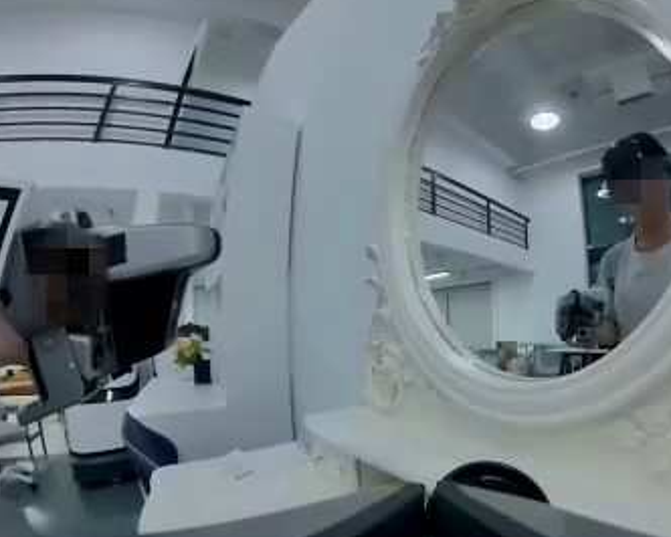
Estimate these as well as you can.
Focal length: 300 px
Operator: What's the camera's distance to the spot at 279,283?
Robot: It's 121.3 centimeters away.
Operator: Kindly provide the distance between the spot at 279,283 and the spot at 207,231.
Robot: Just about 100.2 centimeters.
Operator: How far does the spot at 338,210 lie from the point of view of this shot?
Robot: It's roughly 89.9 centimeters from the lens.
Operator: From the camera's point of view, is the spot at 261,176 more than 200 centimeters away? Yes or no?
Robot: no
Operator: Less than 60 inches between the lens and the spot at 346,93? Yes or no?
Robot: yes
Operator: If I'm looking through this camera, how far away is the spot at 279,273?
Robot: About 121.7 centimeters.
